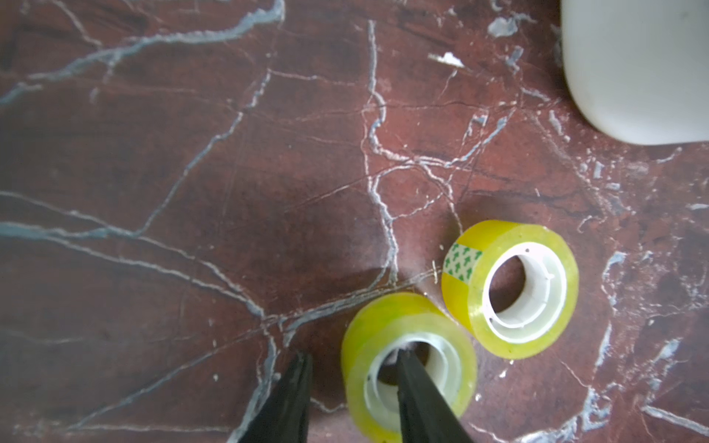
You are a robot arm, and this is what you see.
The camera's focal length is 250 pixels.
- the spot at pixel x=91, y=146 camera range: 3.1 inches
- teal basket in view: no
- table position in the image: x=192, y=153
